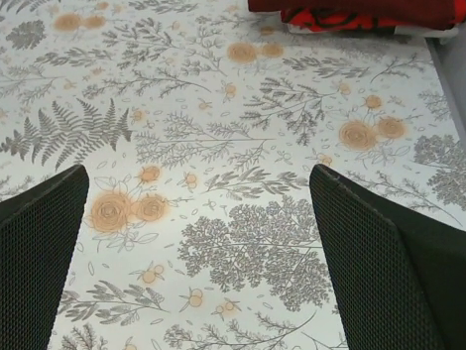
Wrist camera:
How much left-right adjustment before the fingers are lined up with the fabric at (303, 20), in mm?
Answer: 129mm right
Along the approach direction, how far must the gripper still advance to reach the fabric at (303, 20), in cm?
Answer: 33cm
